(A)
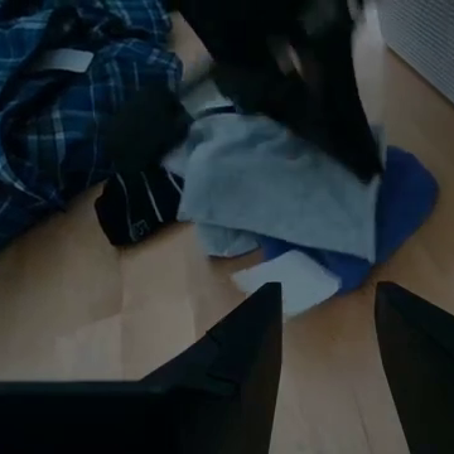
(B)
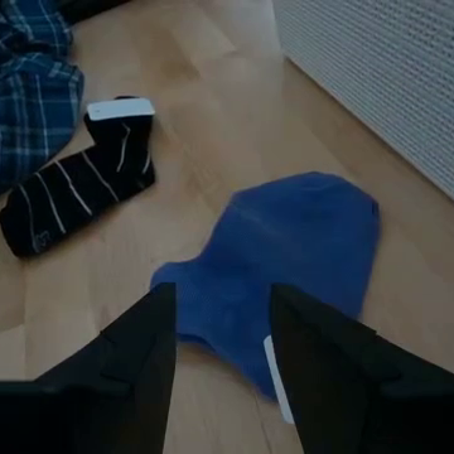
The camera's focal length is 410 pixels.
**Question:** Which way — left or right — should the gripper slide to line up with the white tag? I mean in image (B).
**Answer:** left

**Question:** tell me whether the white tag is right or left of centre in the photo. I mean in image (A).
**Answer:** left

